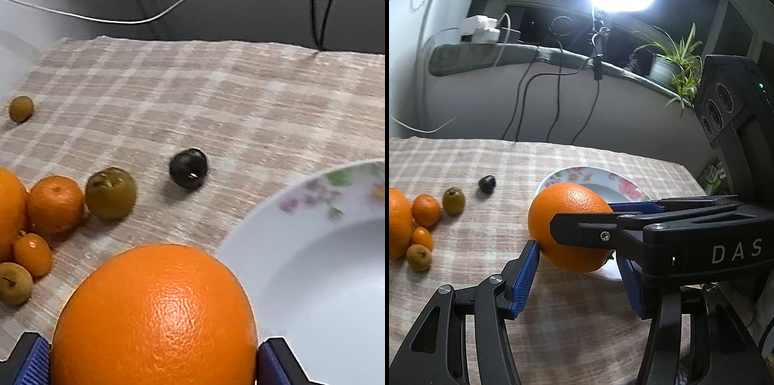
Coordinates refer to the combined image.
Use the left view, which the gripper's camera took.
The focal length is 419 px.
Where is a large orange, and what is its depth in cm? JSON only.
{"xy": [155, 360], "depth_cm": 10.2}
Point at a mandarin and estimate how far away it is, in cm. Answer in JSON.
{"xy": [56, 204], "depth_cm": 26.6}
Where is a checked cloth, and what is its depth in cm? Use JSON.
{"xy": [282, 108], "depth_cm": 26.0}
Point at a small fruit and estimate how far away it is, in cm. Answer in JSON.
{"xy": [22, 109], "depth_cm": 39.0}
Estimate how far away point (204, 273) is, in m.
0.120
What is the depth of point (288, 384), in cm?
9.5
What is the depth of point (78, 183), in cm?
30.6
